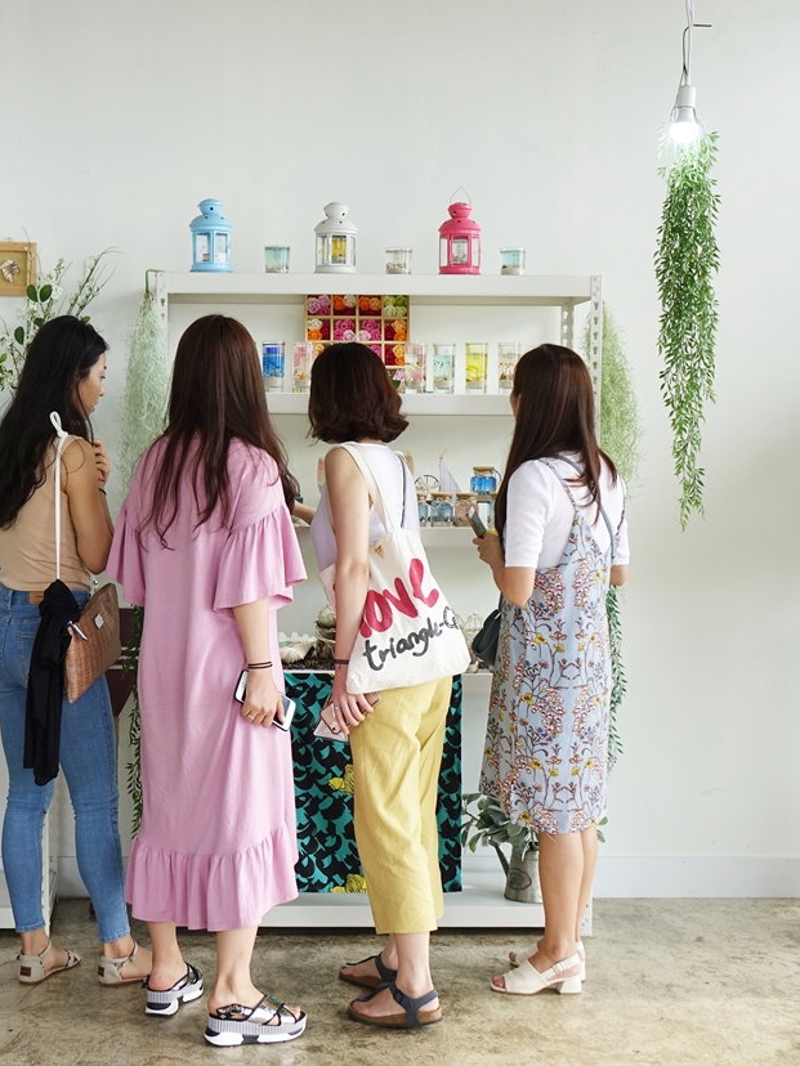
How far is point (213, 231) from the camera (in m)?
4.789
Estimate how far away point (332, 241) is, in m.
4.829
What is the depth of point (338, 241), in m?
4.829
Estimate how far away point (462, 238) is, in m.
4.783
